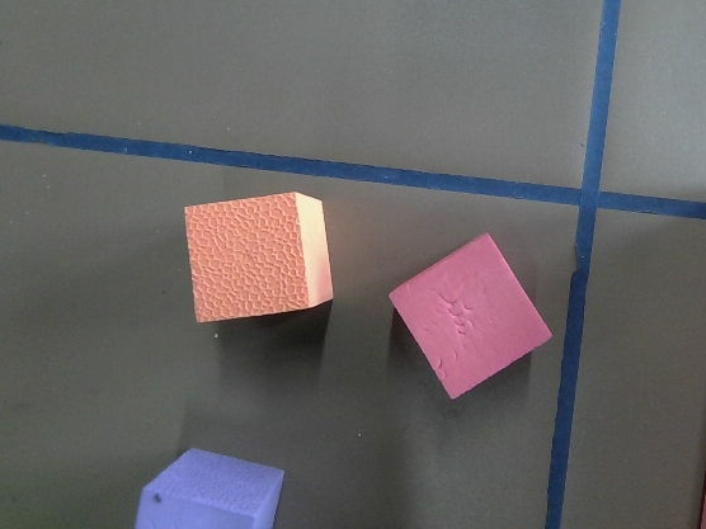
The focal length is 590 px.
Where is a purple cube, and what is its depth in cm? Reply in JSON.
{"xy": [207, 494], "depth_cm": 30.7}
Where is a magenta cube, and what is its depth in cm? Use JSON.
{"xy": [471, 315], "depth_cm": 29.3}
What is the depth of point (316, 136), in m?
0.360
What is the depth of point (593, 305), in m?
0.347
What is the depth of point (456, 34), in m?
0.357
